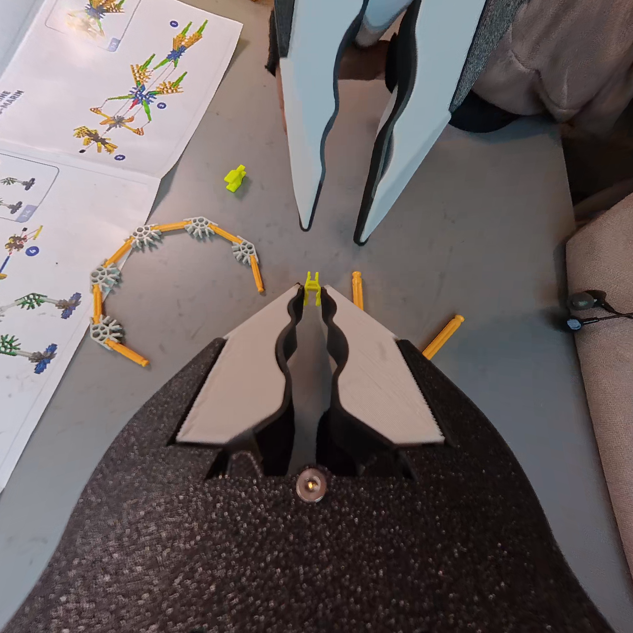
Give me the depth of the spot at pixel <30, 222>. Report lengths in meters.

About 0.17 meters.

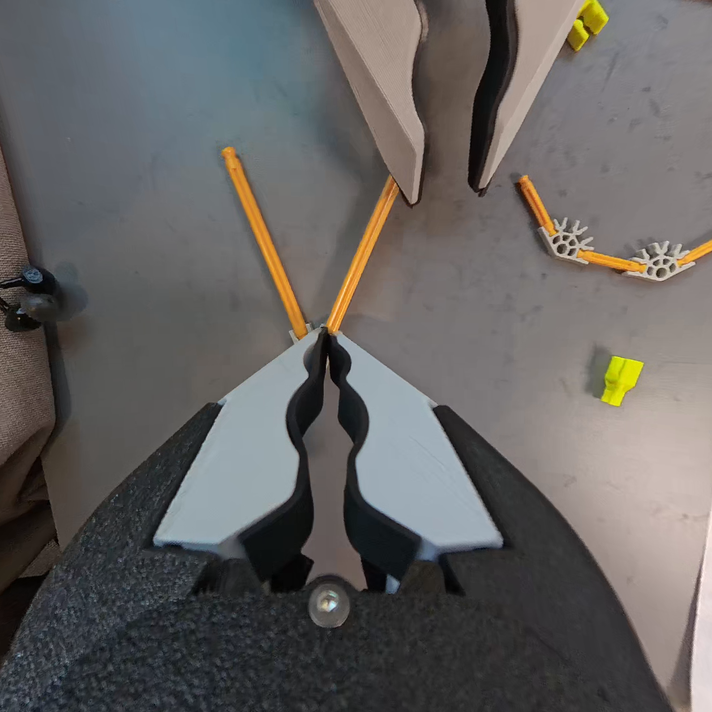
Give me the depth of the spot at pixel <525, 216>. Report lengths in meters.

About 0.15 meters.

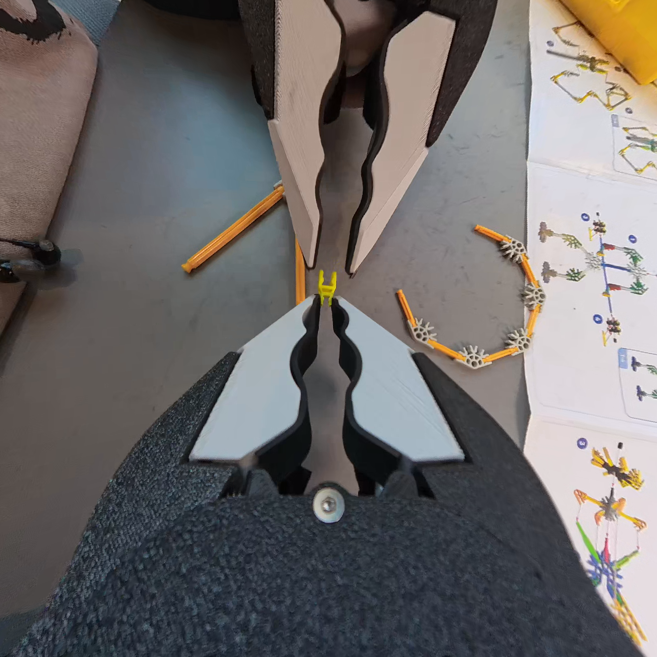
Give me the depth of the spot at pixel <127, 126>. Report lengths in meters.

About 0.19 meters.

